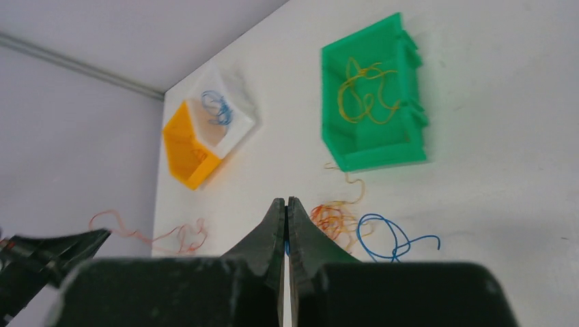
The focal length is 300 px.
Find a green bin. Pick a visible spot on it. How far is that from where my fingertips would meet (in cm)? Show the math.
Where the fingertips would meet: pixel (287, 201), depth ≈ 14.9 cm
Green bin: pixel (372, 95), depth ≈ 44.6 cm
Ahead = object depth − fingertip depth = 44.6 − 14.9 = 29.7 cm
Right of the fingertips ≈ 12.6 cm
Down from the fingertips ≈ -12.5 cm
Distance = √(ahead² + right² + down²) = √(29.7² + 12.6² + (-12.5)²) = 34.6 cm
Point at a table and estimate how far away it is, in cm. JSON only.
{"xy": [386, 238], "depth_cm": 39.9}
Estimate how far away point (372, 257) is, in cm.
40.6
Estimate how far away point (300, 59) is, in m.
0.575
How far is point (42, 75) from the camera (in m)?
0.777
